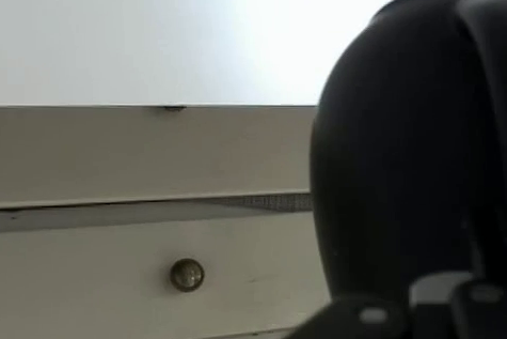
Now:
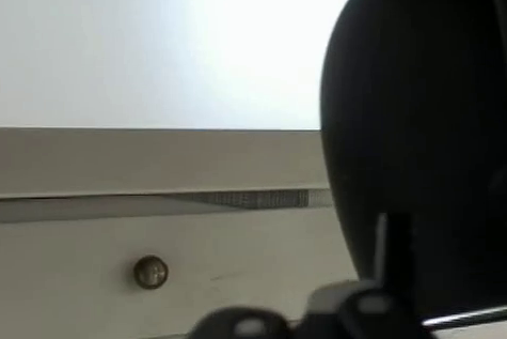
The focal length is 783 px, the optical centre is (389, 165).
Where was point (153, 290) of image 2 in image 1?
[190, 292]
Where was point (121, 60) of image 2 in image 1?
[79, 22]
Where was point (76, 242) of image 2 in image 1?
[115, 247]
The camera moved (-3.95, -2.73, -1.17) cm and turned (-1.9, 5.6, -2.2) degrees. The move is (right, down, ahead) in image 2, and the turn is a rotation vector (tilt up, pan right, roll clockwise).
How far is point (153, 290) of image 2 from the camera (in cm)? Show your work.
Same point in image 1: (190, 292)
Lens distortion: small
Without the rotation = (190, 292) rotated by (1.9, -5.6, 2.2) degrees = (103, 260)
Shift in x = 103 - 153 = -50 px
Pixels from centre = 103 - 389 = -286 px
Depth = (focal length * move right - pixels from centre * move ahead) / shift = (783 * (-3.95) - (-286) * (-1.17)) / (-50) = (-3092.85 - 334.62) / (-50) = -3427.47 / (-50) = 68.5 cm
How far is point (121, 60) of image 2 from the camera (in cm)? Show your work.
Same point in image 1: (79, 22)
Lens distortion: small
Without the rotation = (79, 22) rotated by (1.9, -5.6, 2.2) degrees = (-9, -26)
Shift in x = -9 - 121 = -130 px
Pixels from centre = -9 - 389 = -398 px
Depth = (focal length * move right - pixels from centre * move ahead) / shift = (783 * (-3.95) - (-398) * (-1.17)) / (-130) = (-3092.85 - 465.66) / (-130) = -3558.51 / (-130) = 27.4 cm
